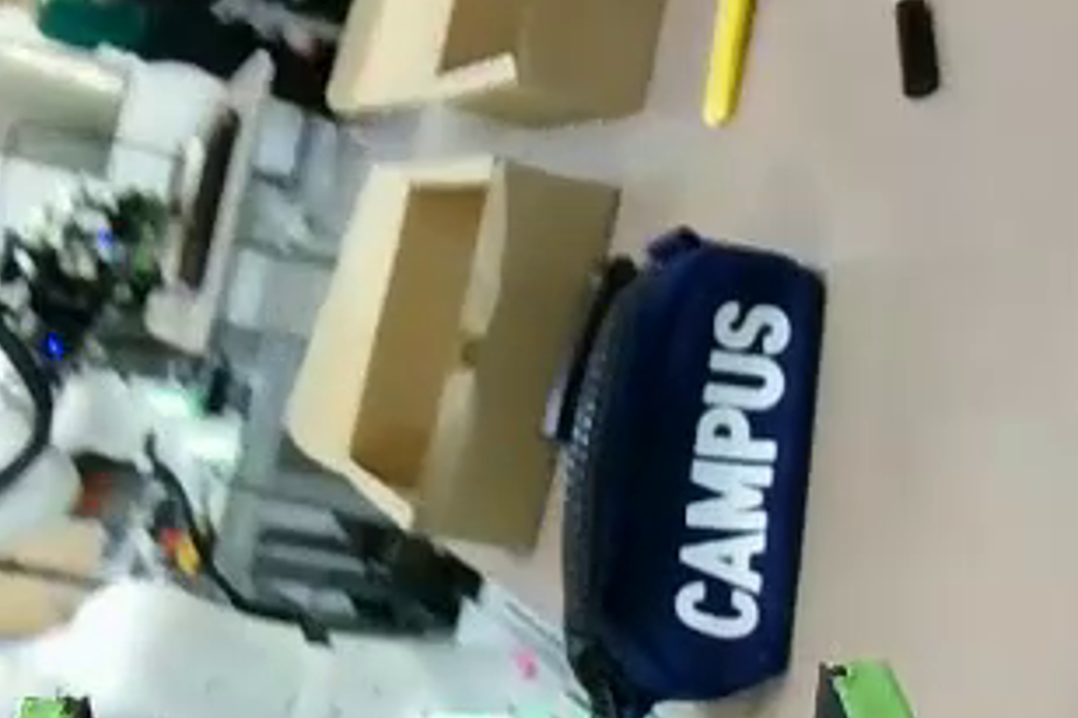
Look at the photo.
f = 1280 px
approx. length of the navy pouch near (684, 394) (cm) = 20.3
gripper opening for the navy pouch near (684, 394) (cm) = 10.7
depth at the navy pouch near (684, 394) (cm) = 55.7
